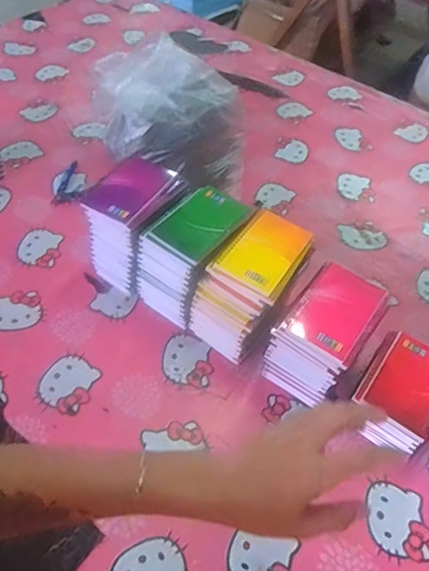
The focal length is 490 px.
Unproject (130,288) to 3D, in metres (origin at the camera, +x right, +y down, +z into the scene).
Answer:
(-0.133, 0.004, 0.760)

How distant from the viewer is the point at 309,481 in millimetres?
379

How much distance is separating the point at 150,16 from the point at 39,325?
1.139 m

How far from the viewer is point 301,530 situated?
37.7 cm

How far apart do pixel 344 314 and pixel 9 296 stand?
489mm

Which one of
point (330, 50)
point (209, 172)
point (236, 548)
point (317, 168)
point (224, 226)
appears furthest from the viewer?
point (330, 50)

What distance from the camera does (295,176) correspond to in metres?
0.997

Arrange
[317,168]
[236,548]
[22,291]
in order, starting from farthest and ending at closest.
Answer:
[317,168] > [22,291] > [236,548]

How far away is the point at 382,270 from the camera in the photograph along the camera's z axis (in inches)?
33.19

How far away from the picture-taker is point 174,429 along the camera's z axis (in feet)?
2.066

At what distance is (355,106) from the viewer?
118.8 cm

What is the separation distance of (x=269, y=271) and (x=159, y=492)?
324 mm

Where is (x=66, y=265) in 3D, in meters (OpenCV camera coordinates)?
(-0.244, -0.034, 0.783)

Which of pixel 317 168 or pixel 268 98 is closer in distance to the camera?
pixel 317 168

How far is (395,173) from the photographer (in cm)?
102.8

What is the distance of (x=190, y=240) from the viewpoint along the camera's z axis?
24.70 inches

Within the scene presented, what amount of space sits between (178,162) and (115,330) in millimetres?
330

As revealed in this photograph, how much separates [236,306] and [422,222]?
1.599 feet

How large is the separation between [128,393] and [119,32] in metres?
1.142

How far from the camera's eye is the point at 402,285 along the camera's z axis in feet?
2.714

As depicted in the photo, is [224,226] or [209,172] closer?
[224,226]

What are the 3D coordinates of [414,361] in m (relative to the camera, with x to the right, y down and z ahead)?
(0.259, 0.099, 0.659)
